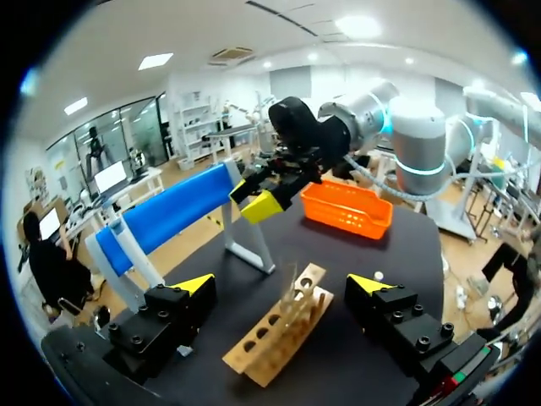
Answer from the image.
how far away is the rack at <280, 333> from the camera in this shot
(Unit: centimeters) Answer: 23.3
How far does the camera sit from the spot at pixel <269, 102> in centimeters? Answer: 306.3
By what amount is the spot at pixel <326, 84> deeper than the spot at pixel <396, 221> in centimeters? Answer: 367.0
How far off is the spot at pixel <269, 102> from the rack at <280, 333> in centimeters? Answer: 367.3
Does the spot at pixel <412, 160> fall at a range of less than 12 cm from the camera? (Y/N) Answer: N
